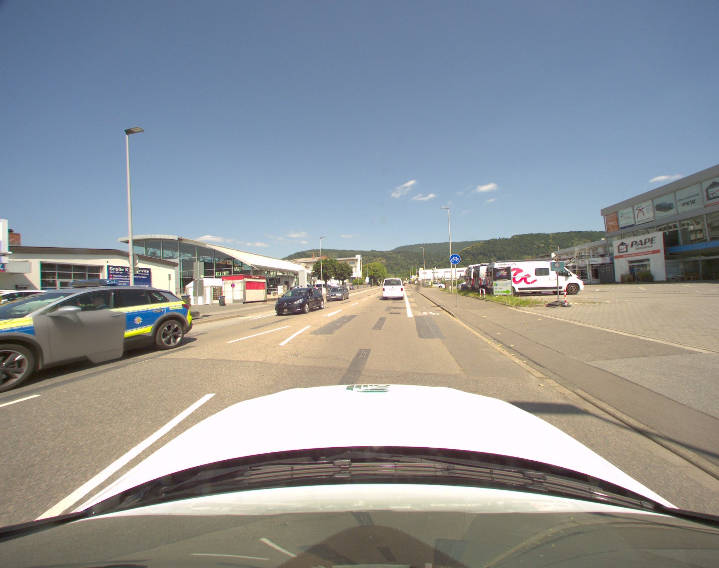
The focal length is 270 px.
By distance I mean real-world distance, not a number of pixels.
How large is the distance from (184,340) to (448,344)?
690 centimetres

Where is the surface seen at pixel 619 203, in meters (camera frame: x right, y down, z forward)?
(34.69, -10.67, 36.62)

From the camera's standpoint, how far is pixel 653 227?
3485 centimetres

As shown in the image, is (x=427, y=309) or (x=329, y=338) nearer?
(x=329, y=338)

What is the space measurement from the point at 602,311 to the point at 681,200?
32977mm

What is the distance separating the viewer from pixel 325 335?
821cm

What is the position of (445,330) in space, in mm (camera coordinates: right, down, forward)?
(2718, 1580, 8984)

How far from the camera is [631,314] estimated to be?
872 centimetres

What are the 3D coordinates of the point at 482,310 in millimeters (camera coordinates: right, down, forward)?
(5649, 1340, 12873)

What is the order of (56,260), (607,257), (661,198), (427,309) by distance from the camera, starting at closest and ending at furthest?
(427,309), (56,260), (661,198), (607,257)

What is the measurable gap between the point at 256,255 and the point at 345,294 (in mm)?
30867

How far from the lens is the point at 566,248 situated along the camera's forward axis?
51.5 metres

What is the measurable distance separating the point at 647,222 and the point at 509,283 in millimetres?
31193

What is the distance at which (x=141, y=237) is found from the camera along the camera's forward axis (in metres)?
40.8

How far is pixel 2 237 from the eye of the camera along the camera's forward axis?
373 inches

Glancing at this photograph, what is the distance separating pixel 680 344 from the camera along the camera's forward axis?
5158mm

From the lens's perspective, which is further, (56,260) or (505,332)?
(56,260)

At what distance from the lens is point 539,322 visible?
28.2 ft

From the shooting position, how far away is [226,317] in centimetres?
1520

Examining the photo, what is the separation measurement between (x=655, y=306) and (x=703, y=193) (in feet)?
97.9

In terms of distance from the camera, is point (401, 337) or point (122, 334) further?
point (401, 337)

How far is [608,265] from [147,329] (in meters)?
50.2

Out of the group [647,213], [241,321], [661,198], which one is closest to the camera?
[241,321]
